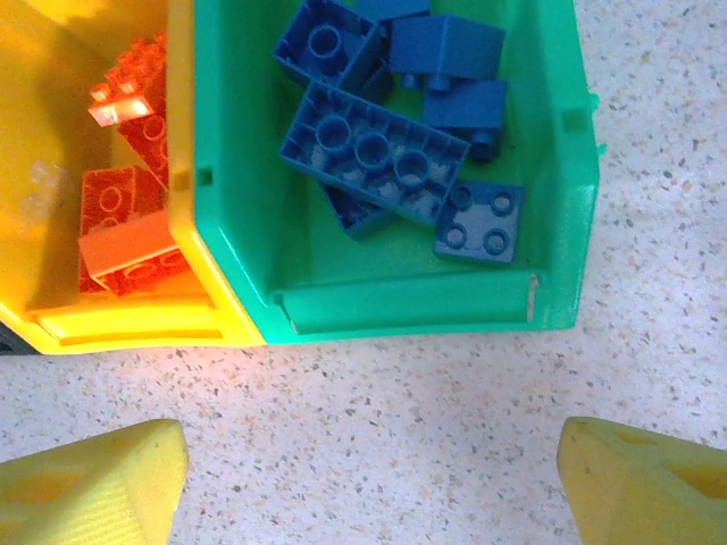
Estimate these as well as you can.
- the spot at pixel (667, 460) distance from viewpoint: 7.0 cm
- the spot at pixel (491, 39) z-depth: 17.0 cm
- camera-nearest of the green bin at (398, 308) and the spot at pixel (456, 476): the green bin at (398, 308)
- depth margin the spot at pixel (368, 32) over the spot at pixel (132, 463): 10.1 cm
